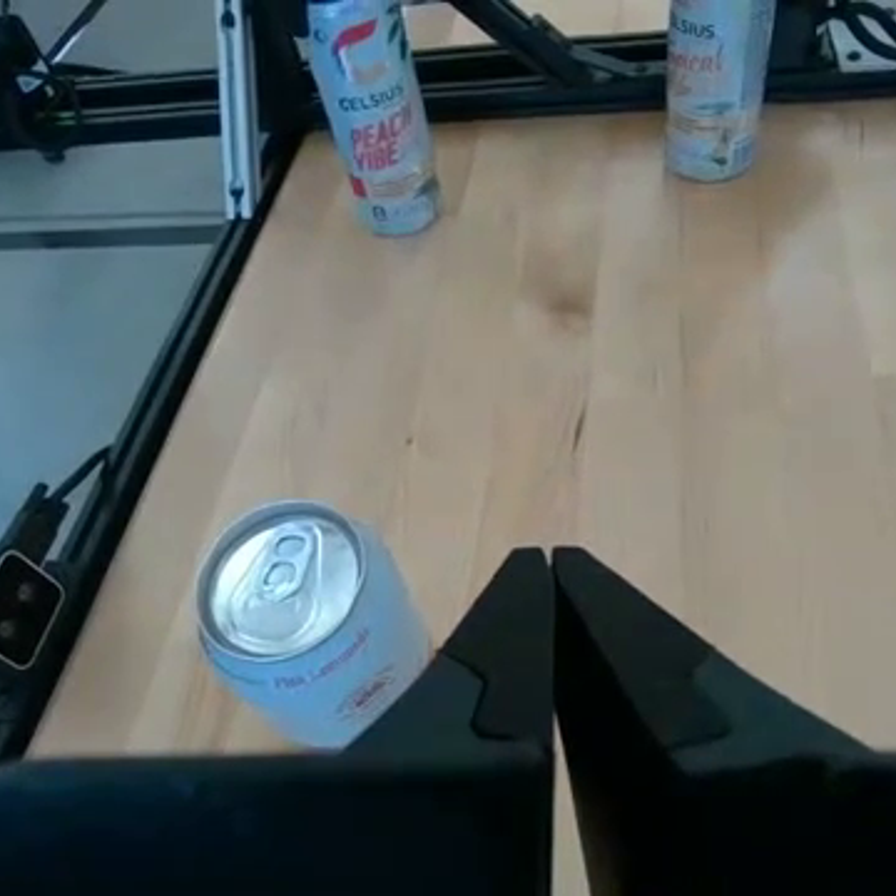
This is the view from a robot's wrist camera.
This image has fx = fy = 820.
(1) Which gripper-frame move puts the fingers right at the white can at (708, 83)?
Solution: Roughly 12.5 centimeters right, 8.7 centimeters up and 40.9 centimeters forward.
